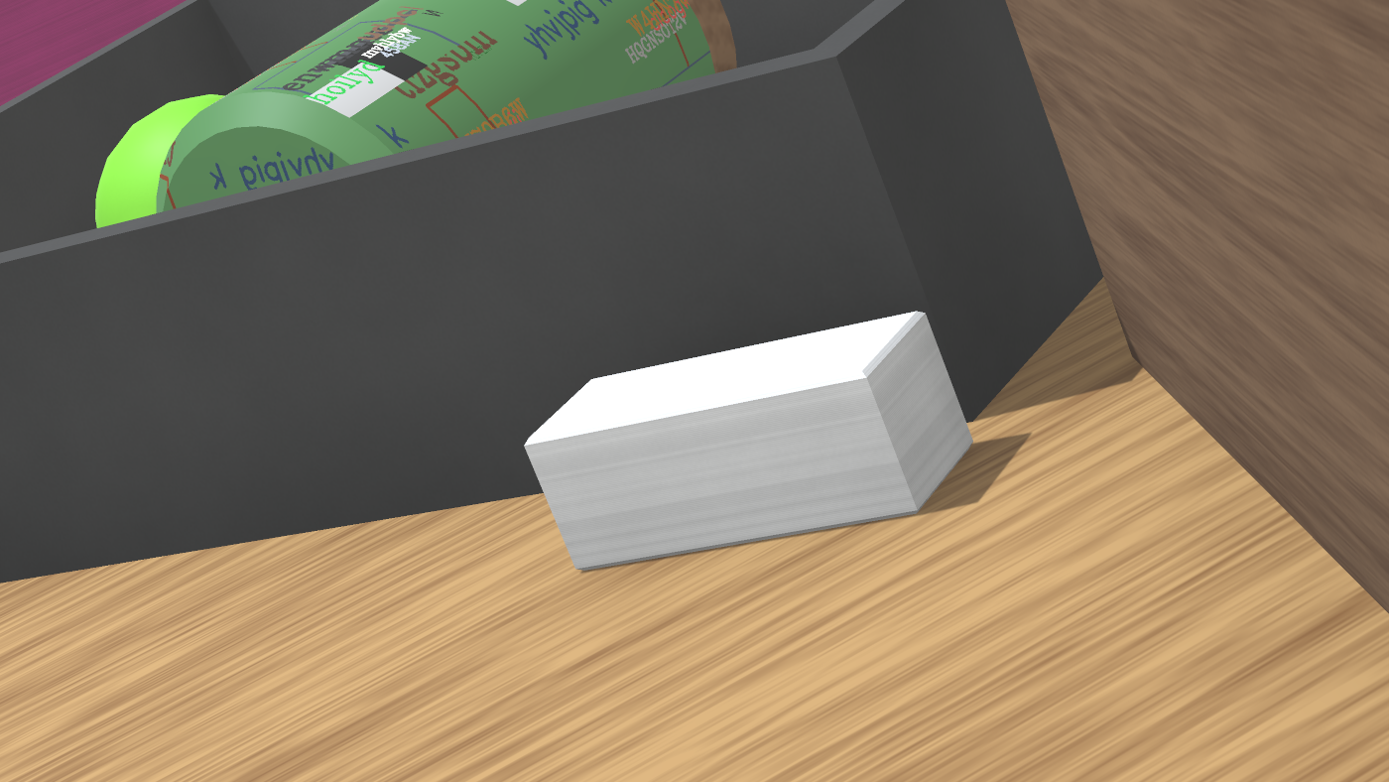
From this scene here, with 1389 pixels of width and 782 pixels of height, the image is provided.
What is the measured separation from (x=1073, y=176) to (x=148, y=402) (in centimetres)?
22.8

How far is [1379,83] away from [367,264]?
340mm

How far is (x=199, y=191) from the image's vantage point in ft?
2.415

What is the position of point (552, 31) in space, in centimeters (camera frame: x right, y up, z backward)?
(-3.4, 8.7, -77.1)

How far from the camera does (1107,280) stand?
596mm

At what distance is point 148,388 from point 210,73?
33.9 centimetres

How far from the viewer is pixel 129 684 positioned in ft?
2.119

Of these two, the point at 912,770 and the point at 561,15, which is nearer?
the point at 912,770

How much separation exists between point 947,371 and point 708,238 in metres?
0.058

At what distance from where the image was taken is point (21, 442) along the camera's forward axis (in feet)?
2.392

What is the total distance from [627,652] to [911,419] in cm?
6.6

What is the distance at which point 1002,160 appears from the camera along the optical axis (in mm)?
629

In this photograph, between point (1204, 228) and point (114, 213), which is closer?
point (1204, 228)

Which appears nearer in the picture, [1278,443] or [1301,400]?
[1301,400]

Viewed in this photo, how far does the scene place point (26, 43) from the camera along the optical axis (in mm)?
2319

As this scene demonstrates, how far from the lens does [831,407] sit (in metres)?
0.566

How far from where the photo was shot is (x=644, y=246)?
622 millimetres

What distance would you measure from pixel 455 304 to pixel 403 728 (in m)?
0.116

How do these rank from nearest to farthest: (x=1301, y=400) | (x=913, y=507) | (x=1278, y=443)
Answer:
(x=1301, y=400) → (x=1278, y=443) → (x=913, y=507)

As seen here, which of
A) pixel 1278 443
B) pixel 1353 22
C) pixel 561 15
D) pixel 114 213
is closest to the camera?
pixel 1353 22

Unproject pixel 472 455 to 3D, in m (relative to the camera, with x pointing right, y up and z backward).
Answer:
(-0.046, -0.013, -0.666)

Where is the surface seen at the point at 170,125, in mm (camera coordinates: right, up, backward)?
(-142, 72, -868)

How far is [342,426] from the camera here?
68.0cm
